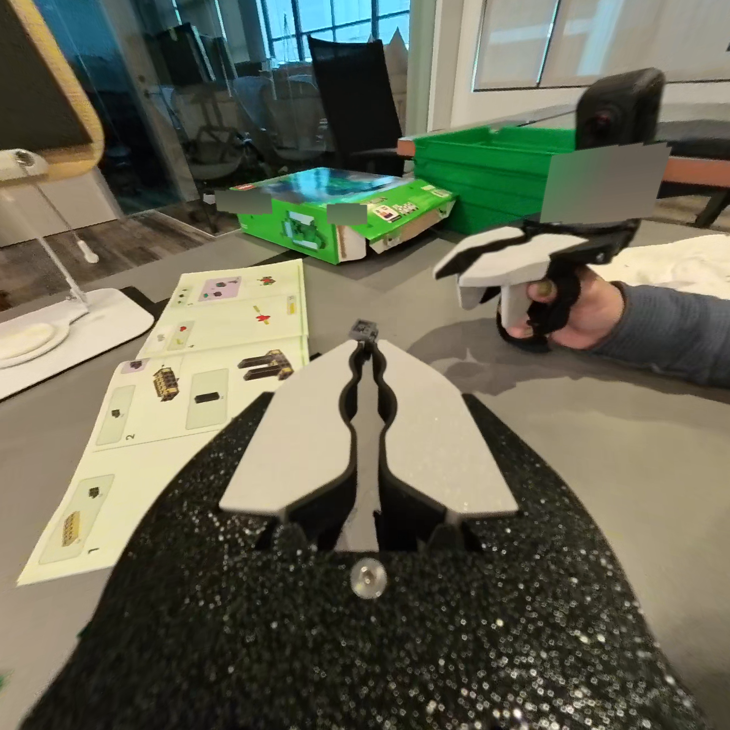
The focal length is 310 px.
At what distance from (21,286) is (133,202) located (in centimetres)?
165.7

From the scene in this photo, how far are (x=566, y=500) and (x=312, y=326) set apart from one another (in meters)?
0.31

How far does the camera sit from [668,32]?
94.83 inches

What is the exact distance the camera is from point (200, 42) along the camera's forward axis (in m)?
3.81

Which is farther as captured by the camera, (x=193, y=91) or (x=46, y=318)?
(x=193, y=91)

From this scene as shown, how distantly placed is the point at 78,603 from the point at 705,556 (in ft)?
1.13

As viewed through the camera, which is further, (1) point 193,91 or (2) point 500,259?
(1) point 193,91

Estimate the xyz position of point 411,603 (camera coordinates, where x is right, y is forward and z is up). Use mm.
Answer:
(7, 47, -36)

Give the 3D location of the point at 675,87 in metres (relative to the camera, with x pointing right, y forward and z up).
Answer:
(2.527, 2.493, 2.258)

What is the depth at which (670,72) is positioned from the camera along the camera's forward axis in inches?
98.20

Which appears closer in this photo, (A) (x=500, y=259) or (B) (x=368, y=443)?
(A) (x=500, y=259)

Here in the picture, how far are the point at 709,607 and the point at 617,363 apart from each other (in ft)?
0.65

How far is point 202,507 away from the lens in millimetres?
64

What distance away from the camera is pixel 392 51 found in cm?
325.0

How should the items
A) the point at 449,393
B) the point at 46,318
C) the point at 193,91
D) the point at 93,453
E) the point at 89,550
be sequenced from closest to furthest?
1. the point at 449,393
2. the point at 89,550
3. the point at 93,453
4. the point at 46,318
5. the point at 193,91

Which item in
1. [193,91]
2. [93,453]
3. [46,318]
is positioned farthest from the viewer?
[193,91]

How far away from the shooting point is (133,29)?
255.1cm

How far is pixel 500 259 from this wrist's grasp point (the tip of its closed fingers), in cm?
11.7

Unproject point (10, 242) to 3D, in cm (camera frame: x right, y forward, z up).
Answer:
(-297.8, 257.5, 103.1)

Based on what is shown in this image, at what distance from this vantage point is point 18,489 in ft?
0.71

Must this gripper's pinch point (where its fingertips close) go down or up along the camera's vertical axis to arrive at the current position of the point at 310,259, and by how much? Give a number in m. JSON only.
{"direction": "up", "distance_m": 0.158}

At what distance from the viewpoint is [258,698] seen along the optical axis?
0.126ft

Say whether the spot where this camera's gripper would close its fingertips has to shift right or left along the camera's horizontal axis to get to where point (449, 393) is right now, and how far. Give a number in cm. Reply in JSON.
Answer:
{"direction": "right", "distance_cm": 2.6}

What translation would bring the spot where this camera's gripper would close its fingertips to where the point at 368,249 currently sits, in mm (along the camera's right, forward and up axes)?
(6, 353, 179)

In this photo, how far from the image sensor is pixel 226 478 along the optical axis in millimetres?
69

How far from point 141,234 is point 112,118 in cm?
113.3

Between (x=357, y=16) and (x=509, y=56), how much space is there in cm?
203.4
